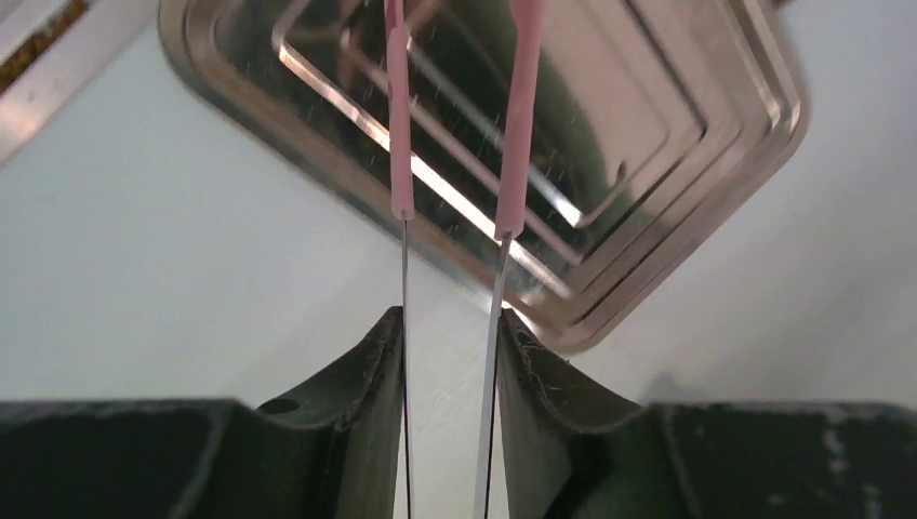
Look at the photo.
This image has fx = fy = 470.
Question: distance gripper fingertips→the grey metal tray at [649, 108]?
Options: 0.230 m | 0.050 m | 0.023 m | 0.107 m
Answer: 0.230 m

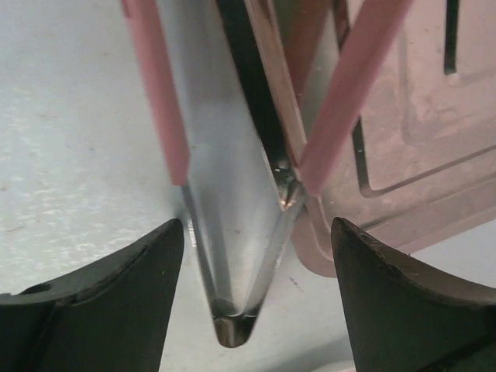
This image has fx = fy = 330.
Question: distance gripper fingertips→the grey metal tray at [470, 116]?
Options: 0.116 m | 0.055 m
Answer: 0.116 m

